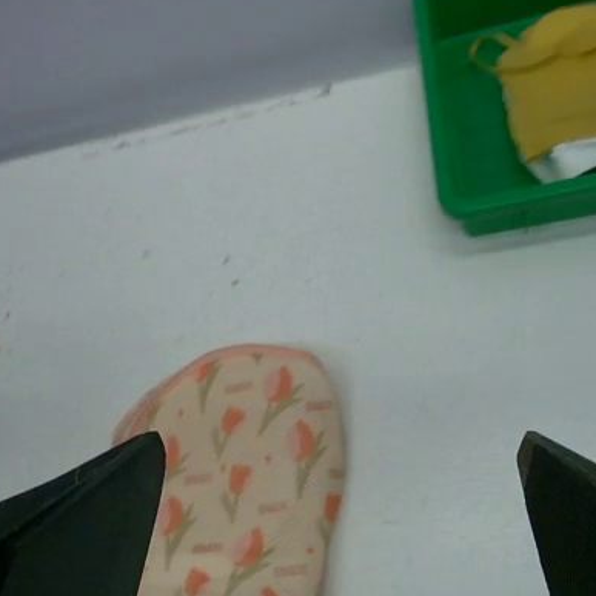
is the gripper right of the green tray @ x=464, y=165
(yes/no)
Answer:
No
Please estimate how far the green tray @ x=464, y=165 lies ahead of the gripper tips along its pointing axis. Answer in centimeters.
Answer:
Around 37.7 centimeters forward.
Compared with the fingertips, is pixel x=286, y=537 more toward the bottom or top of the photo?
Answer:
Pixel x=286, y=537 is nearer the bottom of the photo than the fingertips.
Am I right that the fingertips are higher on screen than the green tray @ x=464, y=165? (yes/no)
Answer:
No.
